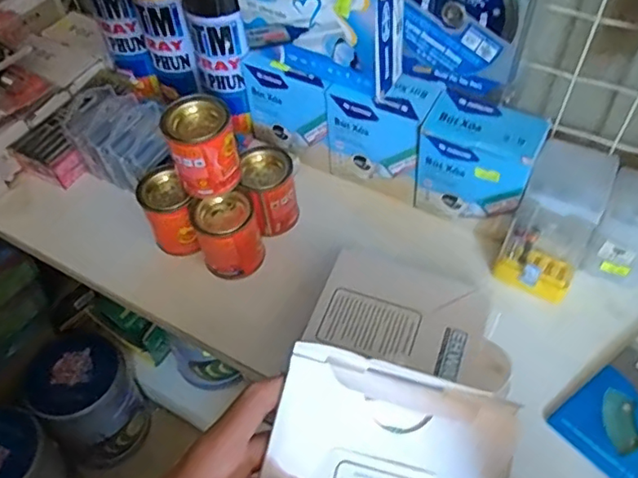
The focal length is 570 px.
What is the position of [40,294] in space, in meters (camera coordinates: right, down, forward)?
(-0.323, 0.064, 0.665)

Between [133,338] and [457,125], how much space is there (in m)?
0.530

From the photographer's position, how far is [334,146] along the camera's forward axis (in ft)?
1.833

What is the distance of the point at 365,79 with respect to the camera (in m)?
0.484

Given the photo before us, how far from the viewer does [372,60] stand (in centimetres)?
46.0

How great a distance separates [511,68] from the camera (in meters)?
0.478

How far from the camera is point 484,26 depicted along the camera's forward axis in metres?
0.462

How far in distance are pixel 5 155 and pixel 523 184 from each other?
0.501m

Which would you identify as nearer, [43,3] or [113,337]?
[43,3]

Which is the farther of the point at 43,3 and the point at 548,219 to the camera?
the point at 43,3

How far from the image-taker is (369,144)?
533 mm

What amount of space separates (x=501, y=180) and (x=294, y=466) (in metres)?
0.286

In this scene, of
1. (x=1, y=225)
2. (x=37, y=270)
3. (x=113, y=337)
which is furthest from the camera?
(x=113, y=337)

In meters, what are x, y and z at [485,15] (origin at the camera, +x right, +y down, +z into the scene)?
(0.133, -0.178, 0.456)

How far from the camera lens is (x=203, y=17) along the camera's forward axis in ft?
1.697

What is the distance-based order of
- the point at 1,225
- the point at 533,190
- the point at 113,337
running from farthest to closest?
the point at 113,337 > the point at 1,225 > the point at 533,190

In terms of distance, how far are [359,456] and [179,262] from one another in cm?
42.4

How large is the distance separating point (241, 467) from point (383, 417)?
0.266 feet

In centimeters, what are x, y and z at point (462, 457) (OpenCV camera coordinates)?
(7.8, 11.9, 31.2)

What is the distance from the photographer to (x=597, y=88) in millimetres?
492

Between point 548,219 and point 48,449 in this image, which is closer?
point 548,219

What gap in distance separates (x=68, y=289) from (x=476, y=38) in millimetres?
570

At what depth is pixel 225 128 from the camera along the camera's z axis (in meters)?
0.455
